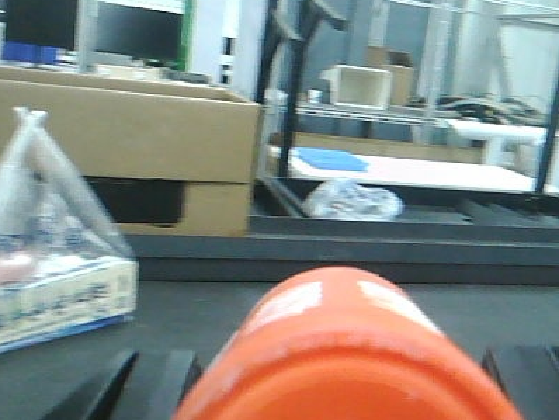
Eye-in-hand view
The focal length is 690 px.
As seen in the photo, which lies farther from the camera: pixel (297,374) or the cardboard box near (93,151)?
cardboard box near (93,151)

Check: pixel (166,301) nearer than 2000 millimeters to camera?
yes

What's the distance from my viewpoint to pixel (284,382) (mm)? Digits only.
83

For this image, is pixel (417,277) less than 500 millimeters away from the camera?
no

